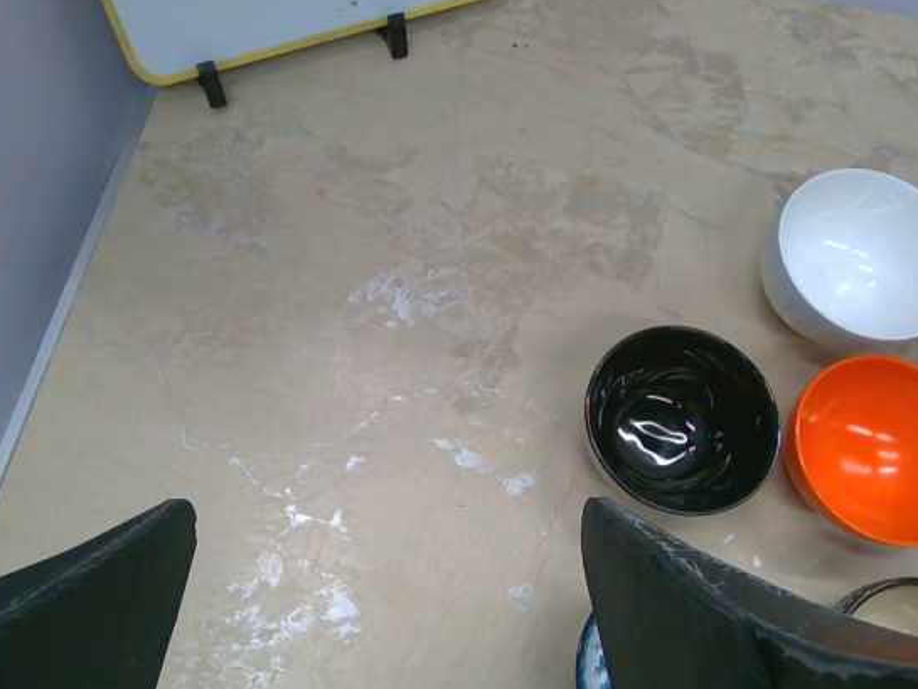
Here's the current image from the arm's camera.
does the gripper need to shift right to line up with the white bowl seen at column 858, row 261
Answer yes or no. Yes.
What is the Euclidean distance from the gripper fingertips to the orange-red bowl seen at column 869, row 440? 38.6 centimeters.
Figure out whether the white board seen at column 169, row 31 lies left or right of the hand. Left.
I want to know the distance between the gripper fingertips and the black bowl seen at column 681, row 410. 31.3 centimeters.
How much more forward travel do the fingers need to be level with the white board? 41.6 centimeters.
